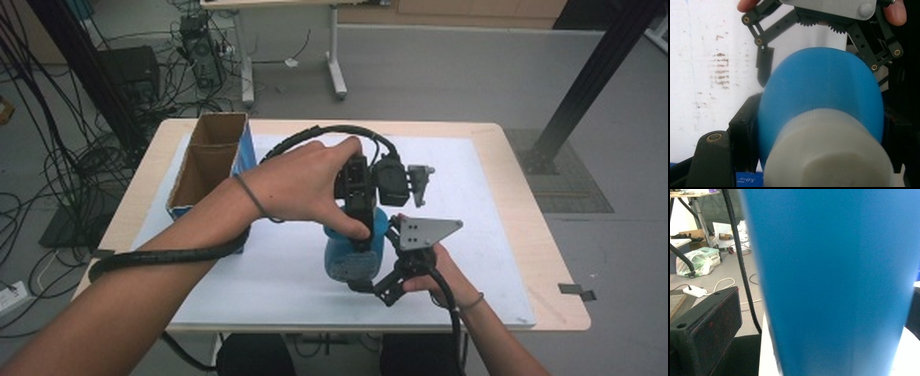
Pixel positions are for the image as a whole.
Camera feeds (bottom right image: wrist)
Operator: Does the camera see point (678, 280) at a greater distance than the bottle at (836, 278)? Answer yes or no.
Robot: Yes.
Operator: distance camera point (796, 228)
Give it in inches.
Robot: 1.9 in.
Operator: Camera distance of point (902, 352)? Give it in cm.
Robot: 22.7 cm.
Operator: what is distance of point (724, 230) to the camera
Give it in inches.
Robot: 122.3 in.
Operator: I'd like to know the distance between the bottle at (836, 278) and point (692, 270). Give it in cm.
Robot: 242.0 cm.
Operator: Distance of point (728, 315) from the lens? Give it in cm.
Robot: 8.1 cm.
